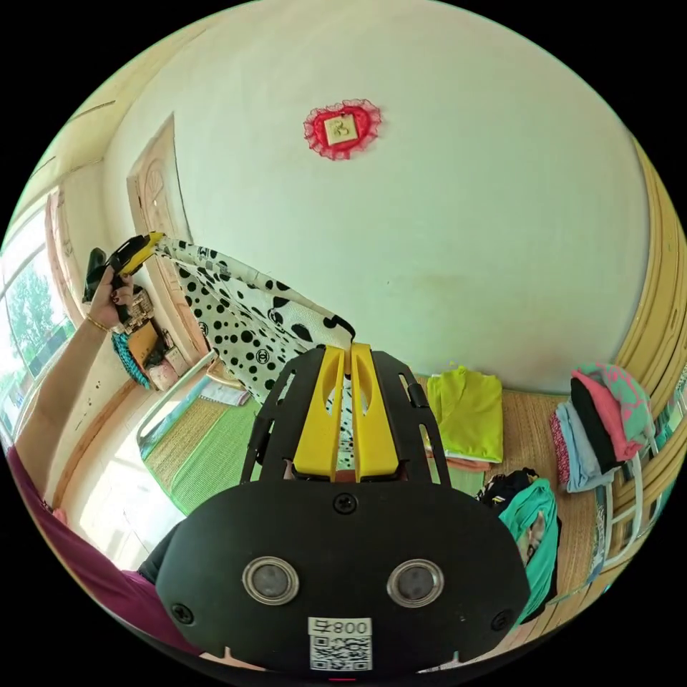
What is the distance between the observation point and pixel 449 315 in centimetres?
69.1

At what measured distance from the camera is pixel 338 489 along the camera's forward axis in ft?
0.16

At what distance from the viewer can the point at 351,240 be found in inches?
25.83

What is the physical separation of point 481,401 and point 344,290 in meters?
0.68

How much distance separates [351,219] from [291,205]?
0.25m

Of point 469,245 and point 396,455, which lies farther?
point 469,245

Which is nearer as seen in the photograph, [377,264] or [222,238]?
[377,264]

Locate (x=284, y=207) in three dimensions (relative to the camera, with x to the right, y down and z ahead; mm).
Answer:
(-237, -550, 648)

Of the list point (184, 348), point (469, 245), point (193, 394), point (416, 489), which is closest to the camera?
point (416, 489)

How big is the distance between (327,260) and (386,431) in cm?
76.7

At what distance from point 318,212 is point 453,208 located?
1.515 feet

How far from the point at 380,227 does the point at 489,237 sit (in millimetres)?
364

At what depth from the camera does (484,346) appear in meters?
0.69

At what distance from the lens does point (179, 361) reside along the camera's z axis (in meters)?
1.81

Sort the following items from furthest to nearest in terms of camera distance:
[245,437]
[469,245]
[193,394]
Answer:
1. [193,394]
2. [245,437]
3. [469,245]

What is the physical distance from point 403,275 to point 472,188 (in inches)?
15.10

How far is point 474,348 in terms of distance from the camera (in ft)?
2.36

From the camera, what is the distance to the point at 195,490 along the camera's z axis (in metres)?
0.52

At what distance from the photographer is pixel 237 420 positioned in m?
0.80

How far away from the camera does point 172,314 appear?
1530mm

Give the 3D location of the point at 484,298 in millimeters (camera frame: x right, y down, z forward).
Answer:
(500, -175, 596)

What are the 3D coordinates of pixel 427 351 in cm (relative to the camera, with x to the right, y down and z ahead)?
(35.7, 1.7, 81.6)

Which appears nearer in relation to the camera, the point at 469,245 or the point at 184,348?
the point at 469,245
